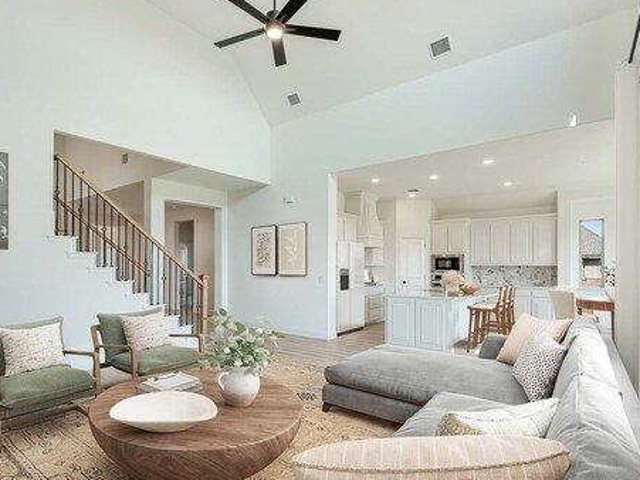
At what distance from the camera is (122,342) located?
339 cm

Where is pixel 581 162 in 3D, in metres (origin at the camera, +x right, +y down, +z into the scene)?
(3.78, -1.11, 6.13)

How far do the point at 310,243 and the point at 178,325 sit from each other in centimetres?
250

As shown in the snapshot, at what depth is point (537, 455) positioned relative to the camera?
2.76 feet

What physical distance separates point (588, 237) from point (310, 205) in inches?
204

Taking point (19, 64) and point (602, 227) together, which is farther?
point (602, 227)

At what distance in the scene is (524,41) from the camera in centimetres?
475

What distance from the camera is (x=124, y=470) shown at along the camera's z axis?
1848mm

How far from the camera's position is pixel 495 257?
8621 millimetres

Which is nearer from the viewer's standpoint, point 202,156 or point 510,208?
point 202,156

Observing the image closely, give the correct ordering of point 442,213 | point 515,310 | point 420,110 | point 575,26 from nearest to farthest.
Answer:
point 575,26 → point 420,110 → point 515,310 → point 442,213

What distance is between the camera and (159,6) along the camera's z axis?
4929 millimetres

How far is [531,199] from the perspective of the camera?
330 inches

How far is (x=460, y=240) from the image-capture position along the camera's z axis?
899cm

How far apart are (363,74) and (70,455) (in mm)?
5454

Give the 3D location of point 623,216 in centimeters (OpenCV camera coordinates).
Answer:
(234, -17, 326)

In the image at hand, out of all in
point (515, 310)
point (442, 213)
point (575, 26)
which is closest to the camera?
point (575, 26)

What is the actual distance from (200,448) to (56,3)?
16.0ft

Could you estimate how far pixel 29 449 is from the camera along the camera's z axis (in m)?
2.23

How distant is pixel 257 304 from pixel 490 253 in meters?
5.22

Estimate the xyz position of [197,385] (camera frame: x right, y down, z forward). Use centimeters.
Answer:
(-81, 96, 236)

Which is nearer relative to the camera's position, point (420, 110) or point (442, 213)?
point (420, 110)

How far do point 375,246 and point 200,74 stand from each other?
469 centimetres
